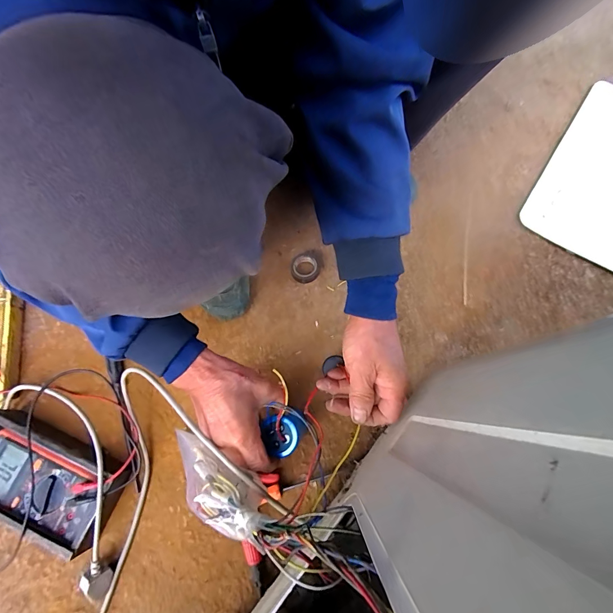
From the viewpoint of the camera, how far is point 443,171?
0.623 meters

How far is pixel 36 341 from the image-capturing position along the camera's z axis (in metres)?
0.544

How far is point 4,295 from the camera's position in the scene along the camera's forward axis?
538 mm

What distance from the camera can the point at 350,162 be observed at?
32.5cm

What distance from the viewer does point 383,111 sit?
311 mm

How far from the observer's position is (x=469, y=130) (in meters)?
0.645

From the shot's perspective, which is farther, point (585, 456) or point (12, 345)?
point (12, 345)

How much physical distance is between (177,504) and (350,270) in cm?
39.3

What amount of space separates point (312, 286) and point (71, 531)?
1.496 ft

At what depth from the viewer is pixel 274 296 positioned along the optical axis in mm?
557

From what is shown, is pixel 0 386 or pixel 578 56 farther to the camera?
pixel 578 56

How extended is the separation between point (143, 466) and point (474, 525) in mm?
461

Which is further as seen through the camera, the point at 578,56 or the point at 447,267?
the point at 578,56

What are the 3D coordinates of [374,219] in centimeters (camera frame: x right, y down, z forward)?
(6.6, -8.4, 33.4)

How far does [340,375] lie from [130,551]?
14.39 inches

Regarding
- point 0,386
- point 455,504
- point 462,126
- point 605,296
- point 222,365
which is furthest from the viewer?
point 462,126

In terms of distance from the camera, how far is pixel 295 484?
0.473 meters

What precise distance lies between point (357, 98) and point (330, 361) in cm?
29.0

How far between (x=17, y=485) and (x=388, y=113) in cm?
61.9

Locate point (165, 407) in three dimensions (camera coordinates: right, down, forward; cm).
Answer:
(-20.7, 14.8, 50.6)

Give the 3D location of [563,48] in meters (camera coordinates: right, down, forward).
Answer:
(0.526, -0.529, 0.705)

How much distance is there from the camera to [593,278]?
0.560 m

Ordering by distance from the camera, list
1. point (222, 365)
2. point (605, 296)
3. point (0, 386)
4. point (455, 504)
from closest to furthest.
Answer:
point (455, 504)
point (222, 365)
point (0, 386)
point (605, 296)
